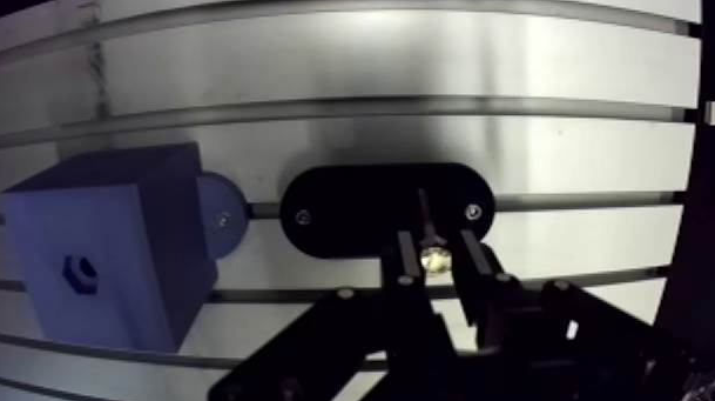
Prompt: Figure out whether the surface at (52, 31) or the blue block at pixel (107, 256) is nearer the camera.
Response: blue block at pixel (107, 256)

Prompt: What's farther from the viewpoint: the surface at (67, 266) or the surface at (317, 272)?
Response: surface at (317, 272)

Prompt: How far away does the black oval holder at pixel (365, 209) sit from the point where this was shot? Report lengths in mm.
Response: 211

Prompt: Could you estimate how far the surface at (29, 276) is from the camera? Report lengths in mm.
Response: 158

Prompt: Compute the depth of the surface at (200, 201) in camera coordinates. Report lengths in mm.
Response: 211

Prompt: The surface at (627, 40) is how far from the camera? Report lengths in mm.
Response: 192

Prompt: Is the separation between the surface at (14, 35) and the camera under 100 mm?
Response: no

